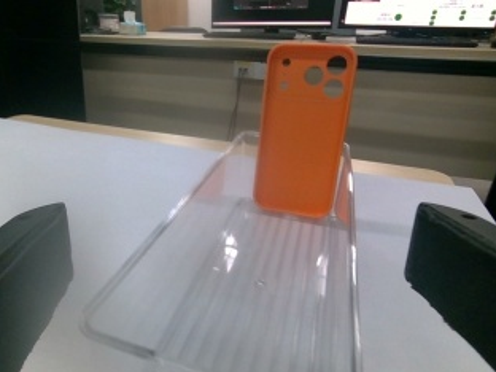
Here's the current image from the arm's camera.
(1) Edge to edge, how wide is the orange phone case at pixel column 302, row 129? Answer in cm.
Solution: 7.4 cm
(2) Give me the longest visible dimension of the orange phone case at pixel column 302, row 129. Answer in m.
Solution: 0.154 m
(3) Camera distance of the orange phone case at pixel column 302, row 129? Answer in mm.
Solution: 314 mm
